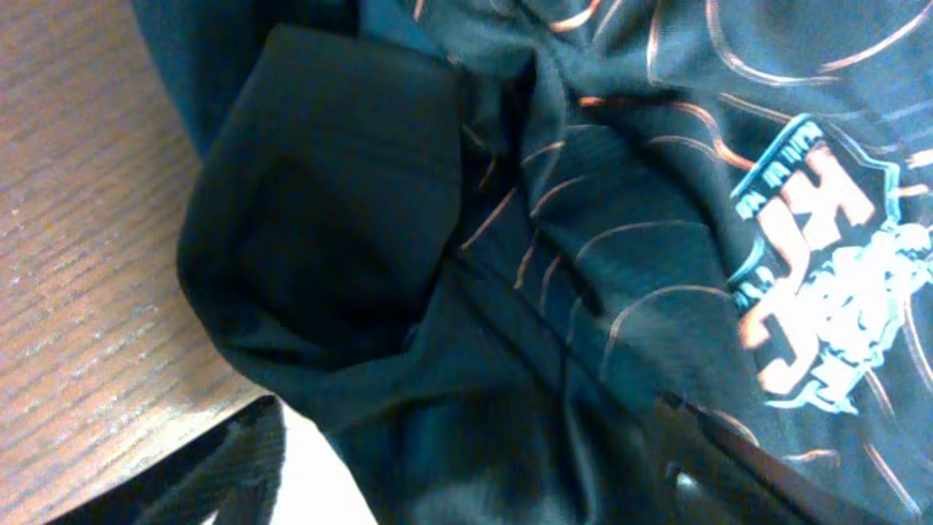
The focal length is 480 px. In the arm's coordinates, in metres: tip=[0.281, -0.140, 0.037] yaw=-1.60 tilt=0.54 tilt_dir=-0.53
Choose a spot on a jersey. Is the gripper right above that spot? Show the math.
Jersey: at (656, 191)
Where the gripper would land: (450, 422)
Gap right in the image ≈ 0.046 m
Gap up in the image ≈ 0.051 m
Image right, in the arm's axes = (cos(yaw), sin(yaw)) = (cos(-1.60), sin(-1.60)) = (-0.029, -1.000)
Image up, in the arm's axes = (-sin(yaw), cos(yaw)) = (1.000, -0.029)
Move = gap right × image right + gap up × image up = 0.046 × (-0.029, -1.000) + 0.051 × (1.000, -0.029) = (0.050, -0.047) m
Target = tip + move = (0.281, -0.140) + (0.050, -0.047) = (0.331, -0.187) m
Length of the move = √(0.050² + (-0.047)²) = 0.069 m
Lined up (within 0.02 m)? 0.069 ≥ 0.02, so no
